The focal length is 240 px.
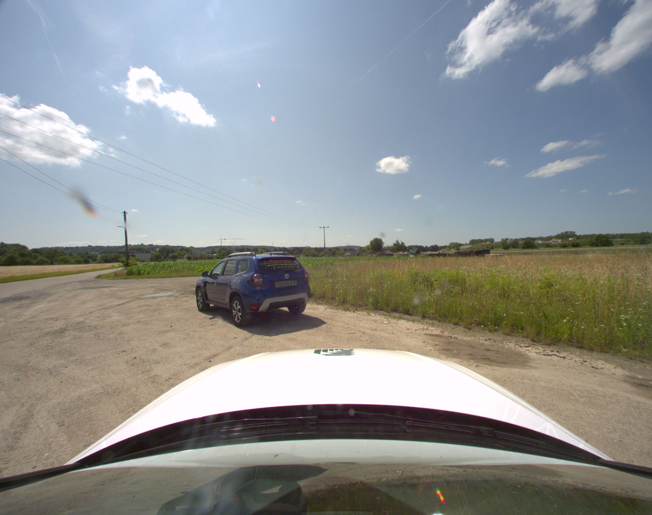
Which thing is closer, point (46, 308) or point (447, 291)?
point (447, 291)

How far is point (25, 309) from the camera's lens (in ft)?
26.7

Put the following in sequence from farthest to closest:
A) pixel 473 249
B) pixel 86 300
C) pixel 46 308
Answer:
pixel 473 249, pixel 86 300, pixel 46 308

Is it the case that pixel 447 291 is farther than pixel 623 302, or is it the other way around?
pixel 447 291

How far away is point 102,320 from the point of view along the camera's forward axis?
21.4ft

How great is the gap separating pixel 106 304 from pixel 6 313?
2.27 meters

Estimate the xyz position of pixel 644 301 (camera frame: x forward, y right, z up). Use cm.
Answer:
(435, 559, -80)

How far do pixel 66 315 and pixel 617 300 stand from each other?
531 inches

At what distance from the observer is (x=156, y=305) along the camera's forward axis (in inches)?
327

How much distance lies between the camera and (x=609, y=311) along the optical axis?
15.2 feet

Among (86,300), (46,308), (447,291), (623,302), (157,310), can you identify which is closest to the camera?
(623,302)

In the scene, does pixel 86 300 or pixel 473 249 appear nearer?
pixel 86 300

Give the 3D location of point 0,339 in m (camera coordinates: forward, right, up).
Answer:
(4.96, -6.72, -1.67)

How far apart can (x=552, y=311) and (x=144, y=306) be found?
11.1 metres

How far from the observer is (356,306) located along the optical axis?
277 inches

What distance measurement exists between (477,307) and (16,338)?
383 inches

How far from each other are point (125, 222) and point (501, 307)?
144 ft

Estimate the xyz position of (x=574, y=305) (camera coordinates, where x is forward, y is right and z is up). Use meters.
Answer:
(4.40, 4.39, -0.88)

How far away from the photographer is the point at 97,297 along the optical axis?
34.1 ft

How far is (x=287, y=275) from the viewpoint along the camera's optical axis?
18.7 ft

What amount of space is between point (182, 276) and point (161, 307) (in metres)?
13.1

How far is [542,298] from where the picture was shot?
4.94 meters

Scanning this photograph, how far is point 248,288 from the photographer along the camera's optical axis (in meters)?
5.26
